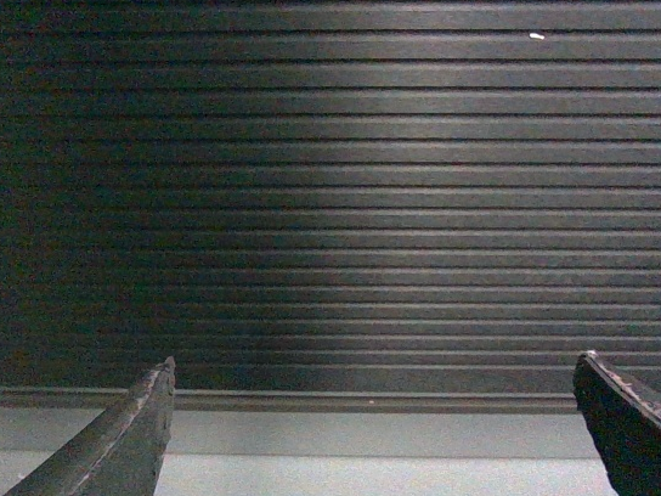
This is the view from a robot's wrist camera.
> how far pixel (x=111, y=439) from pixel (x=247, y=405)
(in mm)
564 mm
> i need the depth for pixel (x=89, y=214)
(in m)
0.50 m
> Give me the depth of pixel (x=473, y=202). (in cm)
49 cm
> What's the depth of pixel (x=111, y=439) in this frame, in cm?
8 cm
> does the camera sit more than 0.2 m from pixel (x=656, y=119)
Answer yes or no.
Yes
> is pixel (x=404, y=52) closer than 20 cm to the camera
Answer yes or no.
No
